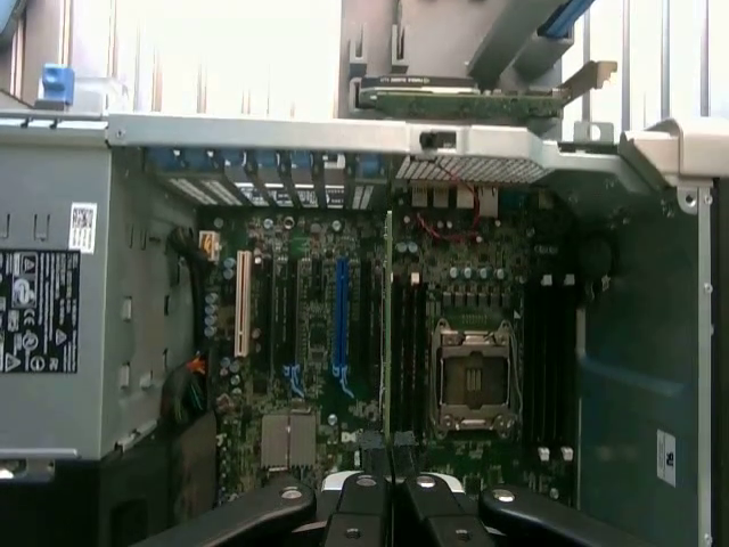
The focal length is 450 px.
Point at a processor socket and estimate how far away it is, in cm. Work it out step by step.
Position in the image: (472, 378)
Edges: (474, 331), (474, 429)
Size in the image = 429 - 331 = 98 px
True size ≈ 8.4 cm
Distance from the camera = focal length × true size / size in the image = 450 × 8.4 / 98 = 38.6 cm
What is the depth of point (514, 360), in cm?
38.8
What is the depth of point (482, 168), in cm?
31.9
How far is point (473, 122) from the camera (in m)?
0.378
